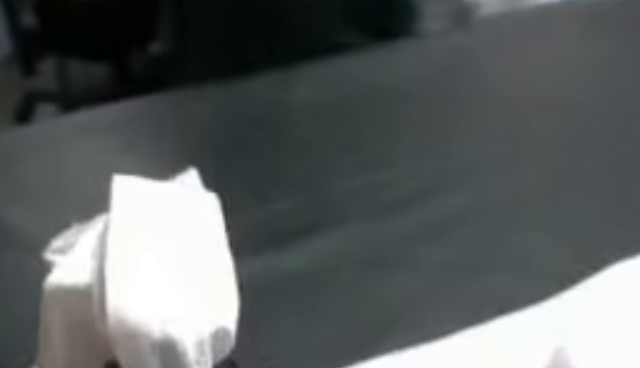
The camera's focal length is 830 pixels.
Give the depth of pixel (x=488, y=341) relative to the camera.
40.0 cm.
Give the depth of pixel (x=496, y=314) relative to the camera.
42.5 cm.
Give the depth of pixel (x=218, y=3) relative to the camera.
128.0 cm.
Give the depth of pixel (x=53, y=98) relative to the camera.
189.0 cm.
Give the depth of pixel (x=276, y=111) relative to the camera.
56.9 cm.
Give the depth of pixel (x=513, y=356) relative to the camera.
38.9 cm.
